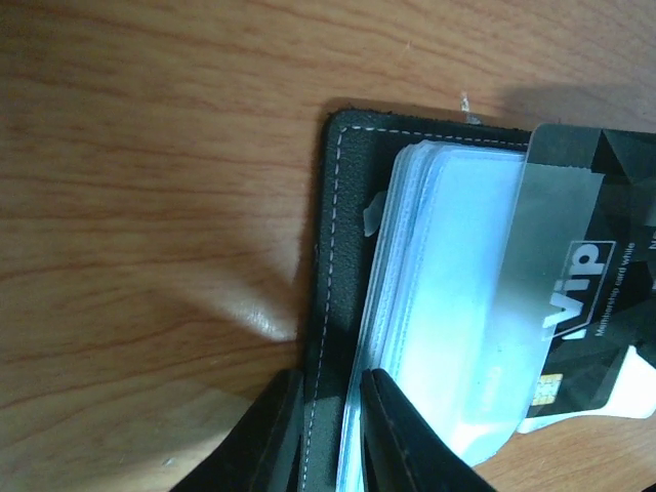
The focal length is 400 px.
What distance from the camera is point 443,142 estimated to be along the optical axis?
0.087 m

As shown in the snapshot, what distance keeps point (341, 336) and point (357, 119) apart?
0.157 feet

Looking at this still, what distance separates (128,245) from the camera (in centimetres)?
6.9

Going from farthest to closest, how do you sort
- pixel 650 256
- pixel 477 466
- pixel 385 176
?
1. pixel 477 466
2. pixel 650 256
3. pixel 385 176

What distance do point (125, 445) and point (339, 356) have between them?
0.049 meters

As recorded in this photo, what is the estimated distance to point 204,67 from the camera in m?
0.066

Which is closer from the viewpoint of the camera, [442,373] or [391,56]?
[391,56]

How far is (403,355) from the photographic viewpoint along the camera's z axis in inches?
3.71

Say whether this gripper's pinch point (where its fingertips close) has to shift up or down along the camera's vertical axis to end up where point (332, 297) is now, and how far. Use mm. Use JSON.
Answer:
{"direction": "up", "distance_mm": 24}

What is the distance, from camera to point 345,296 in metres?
0.090

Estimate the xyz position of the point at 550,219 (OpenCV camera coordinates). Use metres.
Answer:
(0.055, -0.007, 0.098)

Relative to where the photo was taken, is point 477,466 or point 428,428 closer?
point 428,428

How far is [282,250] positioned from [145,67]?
41mm

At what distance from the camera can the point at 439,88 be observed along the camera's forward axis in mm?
89

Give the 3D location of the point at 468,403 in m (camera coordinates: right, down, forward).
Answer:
(0.041, 0.044, 0.112)

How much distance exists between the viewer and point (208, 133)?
0.069 m

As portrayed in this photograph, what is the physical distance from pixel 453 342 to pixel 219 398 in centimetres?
5.8

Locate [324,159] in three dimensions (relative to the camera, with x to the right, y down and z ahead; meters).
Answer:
(0.000, -0.017, 0.080)

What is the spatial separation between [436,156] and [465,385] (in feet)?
0.214

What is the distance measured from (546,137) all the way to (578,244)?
3.1 centimetres

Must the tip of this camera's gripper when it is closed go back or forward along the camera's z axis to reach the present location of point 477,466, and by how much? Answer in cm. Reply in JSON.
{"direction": "forward", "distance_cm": 5.9}

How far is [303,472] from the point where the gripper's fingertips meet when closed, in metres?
0.025

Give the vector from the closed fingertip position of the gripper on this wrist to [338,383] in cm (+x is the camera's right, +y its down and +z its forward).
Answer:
(0.2, -0.2, 0.2)

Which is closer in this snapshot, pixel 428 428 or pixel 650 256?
pixel 428 428

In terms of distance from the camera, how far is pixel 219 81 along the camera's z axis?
0.067 metres

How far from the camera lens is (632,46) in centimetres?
11.5

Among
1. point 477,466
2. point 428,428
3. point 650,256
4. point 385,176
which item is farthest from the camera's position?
point 477,466
